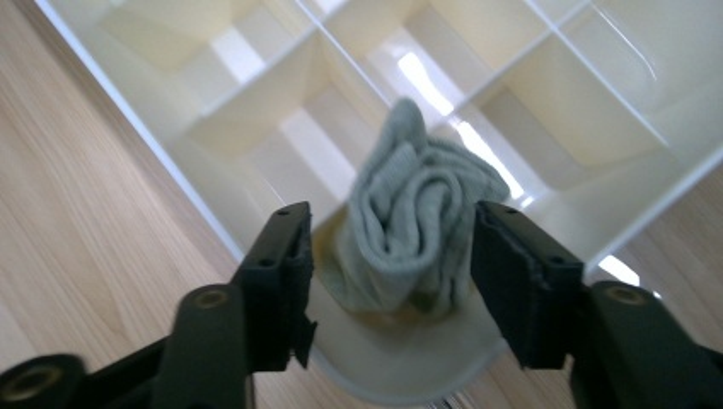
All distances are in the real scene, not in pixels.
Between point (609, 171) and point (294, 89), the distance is 5 inches.
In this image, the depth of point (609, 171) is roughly 6 inches.
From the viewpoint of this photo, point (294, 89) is 6 inches away.
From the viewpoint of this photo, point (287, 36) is 7 inches away.
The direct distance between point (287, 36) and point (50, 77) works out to 5 inches.
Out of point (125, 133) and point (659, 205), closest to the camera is point (659, 205).
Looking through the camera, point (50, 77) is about 8 inches away.
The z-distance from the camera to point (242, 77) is 7 inches.
